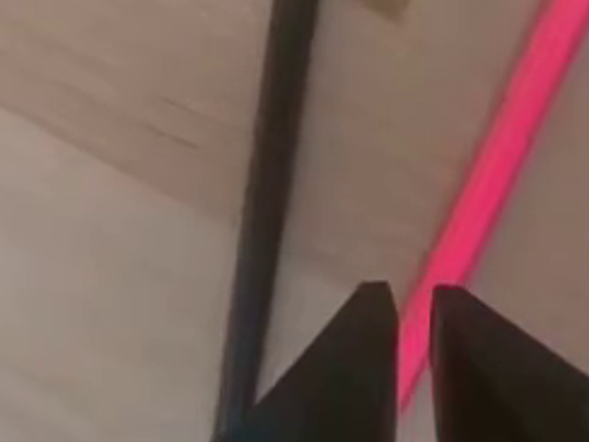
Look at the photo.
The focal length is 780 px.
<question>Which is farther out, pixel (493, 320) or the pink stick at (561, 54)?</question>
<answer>The pink stick at (561, 54)</answer>
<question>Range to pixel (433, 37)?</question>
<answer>About 12.8 cm</answer>
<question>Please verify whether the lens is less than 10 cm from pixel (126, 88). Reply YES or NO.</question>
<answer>NO</answer>
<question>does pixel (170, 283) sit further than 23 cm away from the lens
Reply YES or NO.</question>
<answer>NO</answer>
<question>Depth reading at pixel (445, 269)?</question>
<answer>About 13.9 cm</answer>
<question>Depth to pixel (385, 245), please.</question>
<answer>About 14.1 cm</answer>
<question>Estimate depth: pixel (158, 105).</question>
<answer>About 13.9 cm</answer>
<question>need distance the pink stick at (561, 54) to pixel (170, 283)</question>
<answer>About 8.1 cm</answer>
